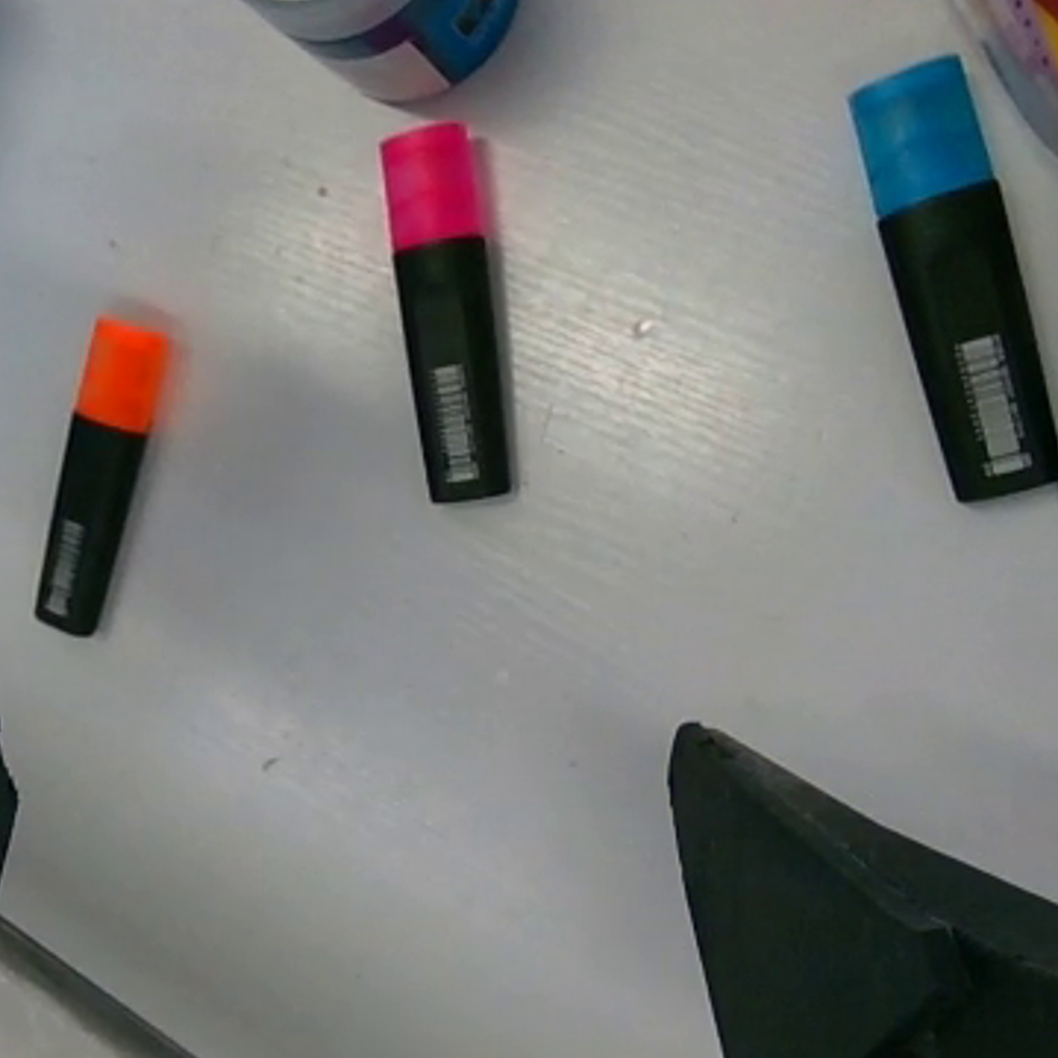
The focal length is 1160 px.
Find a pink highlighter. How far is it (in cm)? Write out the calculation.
Location: (430, 166)
Edge pixels: (427, 126), (471, 499)
Size in the image = √((471 - 427)² + (499 - 126)²) = 376 px
Real size ≈ 10.5 cm
Distance from the camera = focal length × real size / size in the image = 1160 × 10.5 / 376 = 32.4 cm
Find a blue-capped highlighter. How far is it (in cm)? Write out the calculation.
Location: (921, 130)
Edge pixels: (906, 73), (1010, 492)
Size in the image = √((1010 - 906)² + (492 - 73)²) = 432 px
Real size ≈ 10.3 cm
Distance from the camera = focal length × real size / size in the image = 1160 × 10.3 / 432 = 27.7 cm
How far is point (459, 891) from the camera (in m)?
0.352
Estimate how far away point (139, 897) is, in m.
0.401
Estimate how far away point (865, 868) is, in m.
0.095
